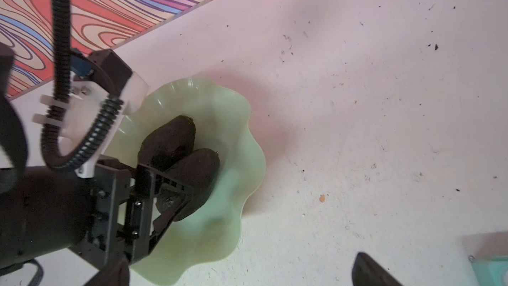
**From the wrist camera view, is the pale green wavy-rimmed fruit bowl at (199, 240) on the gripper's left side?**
Yes.

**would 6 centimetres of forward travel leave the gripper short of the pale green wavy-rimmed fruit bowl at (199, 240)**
Yes.

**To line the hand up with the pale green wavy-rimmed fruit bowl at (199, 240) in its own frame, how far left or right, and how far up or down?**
Left: 4.4 centimetres / down: 14.8 centimetres.

